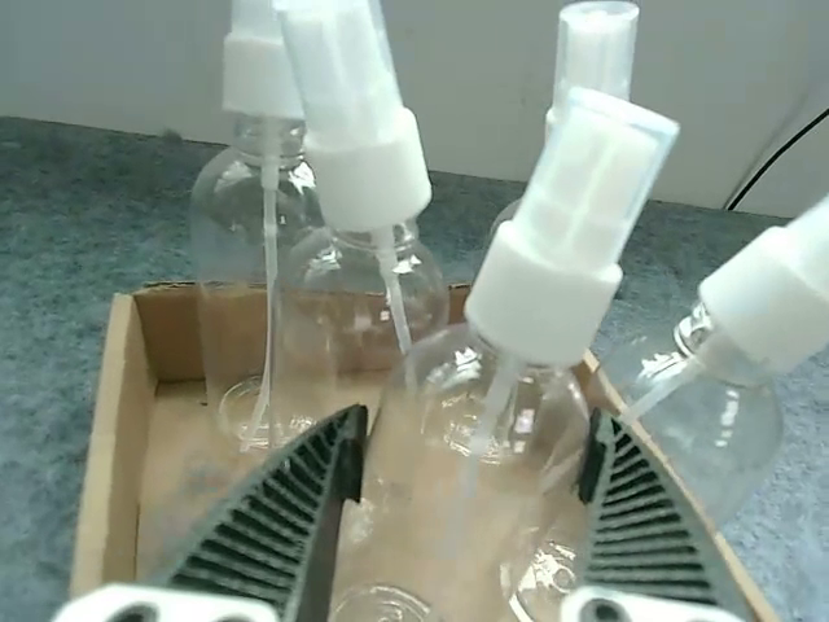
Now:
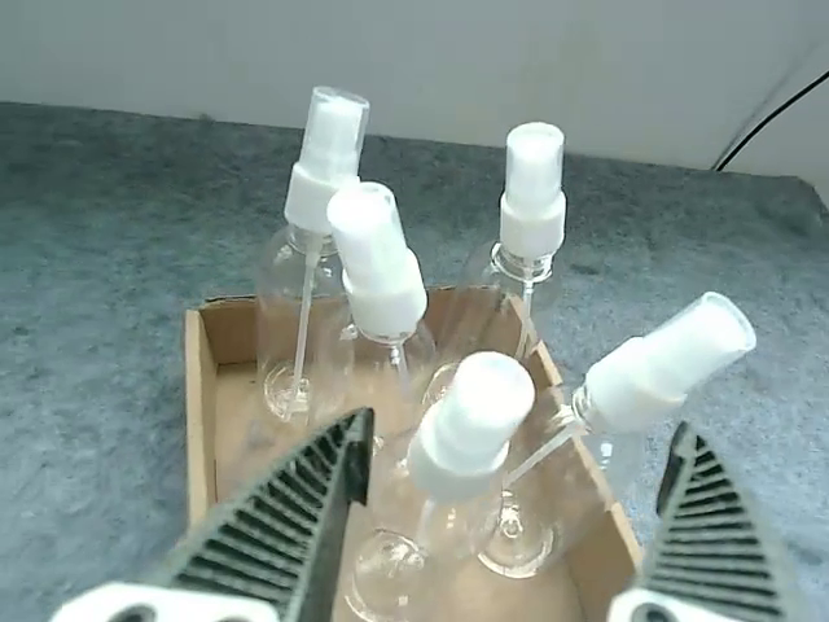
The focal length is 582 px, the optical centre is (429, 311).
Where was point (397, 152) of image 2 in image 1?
hidden
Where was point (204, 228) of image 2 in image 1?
[157, 236]
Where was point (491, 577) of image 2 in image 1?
out of view
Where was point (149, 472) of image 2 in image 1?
[38, 523]
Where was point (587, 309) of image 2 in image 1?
[618, 334]
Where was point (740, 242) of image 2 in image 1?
hidden
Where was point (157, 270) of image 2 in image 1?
[92, 276]
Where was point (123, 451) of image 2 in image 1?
[8, 492]
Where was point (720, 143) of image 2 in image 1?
[732, 179]
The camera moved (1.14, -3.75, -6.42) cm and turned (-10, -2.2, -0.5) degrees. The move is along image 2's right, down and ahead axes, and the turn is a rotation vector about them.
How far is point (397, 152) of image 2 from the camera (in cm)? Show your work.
Same point in image 1: hidden, so can't triangulate
Depth ≈ 42.5 cm
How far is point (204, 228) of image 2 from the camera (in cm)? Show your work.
Same point in image 1: (157, 236)
Lens distortion: small
With the camera's turn undone = (157, 236) rotated by (10, 2.2, 0.5) degrees = (175, 129)
Disparity in y = 129 - 228 = -99 px
Pixels from centre = 129 - 311 = -182 px
Depth = (focal length * move down - pixels from centre * move ahead) / disparity = (582 * (-3.75) - (-182) * (-6.42)) / (-99) = (-2182.5 - 1168.44) / (-99) = -3350.94 / (-99) = 33.8 cm
